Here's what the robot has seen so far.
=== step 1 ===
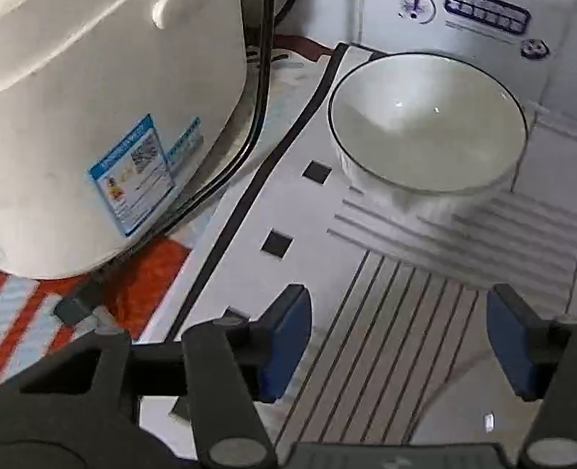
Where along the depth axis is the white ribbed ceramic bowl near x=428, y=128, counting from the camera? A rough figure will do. The camera is 35 cm from the white ribbed ceramic bowl near x=428, y=128.
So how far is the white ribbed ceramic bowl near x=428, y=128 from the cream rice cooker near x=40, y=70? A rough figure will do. roughly 25 cm
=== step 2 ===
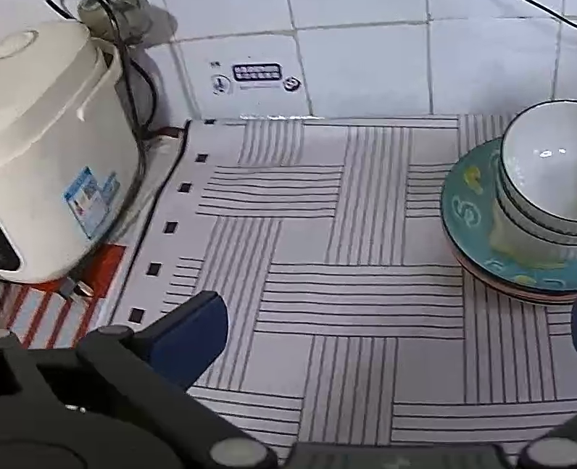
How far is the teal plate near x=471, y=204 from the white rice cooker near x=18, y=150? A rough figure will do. Best guess: 42 cm.
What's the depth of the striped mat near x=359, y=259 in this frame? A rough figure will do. 50 cm.
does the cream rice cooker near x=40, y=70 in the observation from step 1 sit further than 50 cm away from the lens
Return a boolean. false
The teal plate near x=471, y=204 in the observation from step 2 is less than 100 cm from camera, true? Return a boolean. true
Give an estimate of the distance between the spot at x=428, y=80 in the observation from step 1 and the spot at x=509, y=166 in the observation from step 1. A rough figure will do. It's about 8 cm.
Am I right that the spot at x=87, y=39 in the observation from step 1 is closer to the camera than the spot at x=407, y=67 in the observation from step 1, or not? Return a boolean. true
